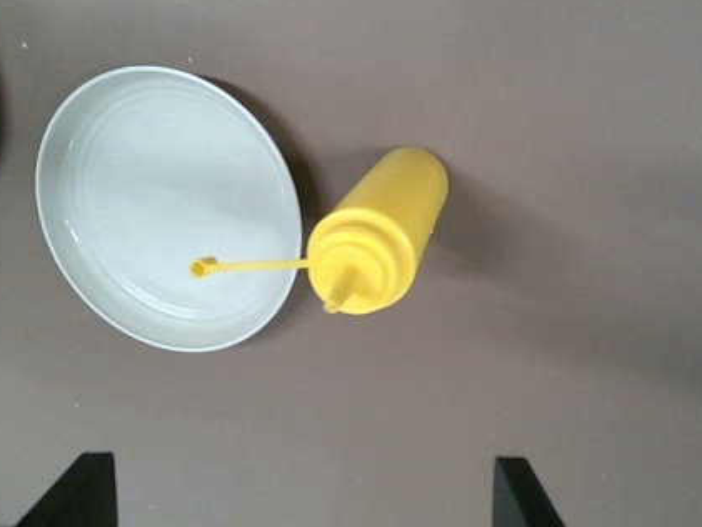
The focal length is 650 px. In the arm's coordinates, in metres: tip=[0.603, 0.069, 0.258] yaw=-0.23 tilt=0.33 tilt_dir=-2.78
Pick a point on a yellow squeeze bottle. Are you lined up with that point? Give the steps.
Yellow squeeze bottle: at (366, 249)
Where the gripper would land: (403, 292)
Error right in the picture ≈ -0.015 m
Error up in the picture ≈ 0.020 m
Picture right, in the arm's axes = (cos(yaw), sin(yaw)) = (cos(-0.23), sin(-0.23)) = (0.974, -0.228)
Picture up, in the arm's axes = (-sin(yaw), cos(yaw)) = (0.228, 0.974)
Move = error right * picture right + error up * picture up = -0.015 * (0.974, -0.228) + 0.020 * (0.228, 0.974) = (-0.010, 0.023) m
Goal = tip + move = (0.603, 0.069) + (-0.010, 0.023) = (0.593, 0.092) m
Distance to move = sqrt((-0.010)^2 + 0.023^2) = 0.025 m
Lined up (within 0.02 m)? 0.025 >= 0.02, so no
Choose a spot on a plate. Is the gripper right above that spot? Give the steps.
Plate: at (160, 175)
Where the gripper would land: (403, 292)
Error right in the picture ≈ -0.194 m
Error up in the picture ≈ 0.015 m
Picture right, in the arm's axes = (cos(yaw), sin(yaw)) = (cos(-0.23), sin(-0.23)) = (0.974, -0.228)
Picture up, in the arm's axes = (-sin(yaw), cos(yaw)) = (0.228, 0.974)
Move = error right * picture right + error up * picture up = -0.194 * (0.974, -0.228) + 0.015 * (0.228, 0.974) = (-0.186, 0.059) m
Goal = tip + move = (0.603, 0.069) + (-0.186, 0.059) = (0.417, 0.128) m
Distance to move = sqrt((-0.186)^2 + 0.059^2) = 0.195 m
Lined up (within 0.02 m)? 0.195 >= 0.02, so no
